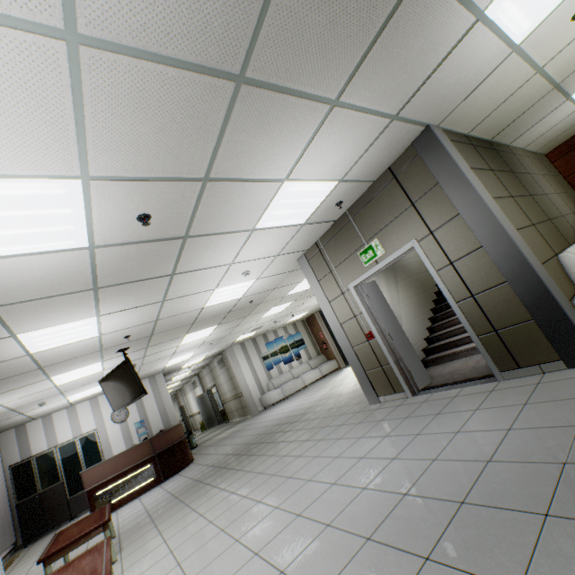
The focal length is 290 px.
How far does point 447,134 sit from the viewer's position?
403 cm

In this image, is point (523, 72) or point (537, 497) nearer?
point (537, 497)

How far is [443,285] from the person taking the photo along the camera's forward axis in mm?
4008

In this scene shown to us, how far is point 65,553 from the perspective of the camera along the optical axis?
145 inches

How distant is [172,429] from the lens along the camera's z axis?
8.48 metres

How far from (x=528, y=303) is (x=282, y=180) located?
10.5 feet

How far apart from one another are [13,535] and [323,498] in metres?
10.3

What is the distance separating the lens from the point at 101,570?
228 centimetres

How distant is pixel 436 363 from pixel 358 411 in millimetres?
2108

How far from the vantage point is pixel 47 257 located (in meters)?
2.87

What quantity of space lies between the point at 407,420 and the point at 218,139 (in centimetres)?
405

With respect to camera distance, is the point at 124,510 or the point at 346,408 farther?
the point at 124,510

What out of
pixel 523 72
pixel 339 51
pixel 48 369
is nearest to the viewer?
pixel 339 51

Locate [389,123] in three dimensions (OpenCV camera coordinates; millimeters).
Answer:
(1189, -1913, 3354)

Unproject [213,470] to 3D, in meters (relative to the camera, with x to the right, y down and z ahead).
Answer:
(-1.65, 4.07, 6.40)

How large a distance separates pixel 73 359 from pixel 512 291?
24.9 ft

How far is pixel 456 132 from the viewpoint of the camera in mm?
4273

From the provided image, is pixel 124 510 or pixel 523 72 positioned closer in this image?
pixel 523 72

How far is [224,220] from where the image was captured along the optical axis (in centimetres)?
366

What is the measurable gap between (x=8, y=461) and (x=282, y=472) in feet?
32.8

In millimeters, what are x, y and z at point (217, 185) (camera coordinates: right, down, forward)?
(-728, -1066, 3006)

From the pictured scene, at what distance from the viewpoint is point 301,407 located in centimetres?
910

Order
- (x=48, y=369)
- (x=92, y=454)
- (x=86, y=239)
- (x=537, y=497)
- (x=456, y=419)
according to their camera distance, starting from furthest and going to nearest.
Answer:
1. (x=92, y=454)
2. (x=48, y=369)
3. (x=456, y=419)
4. (x=86, y=239)
5. (x=537, y=497)
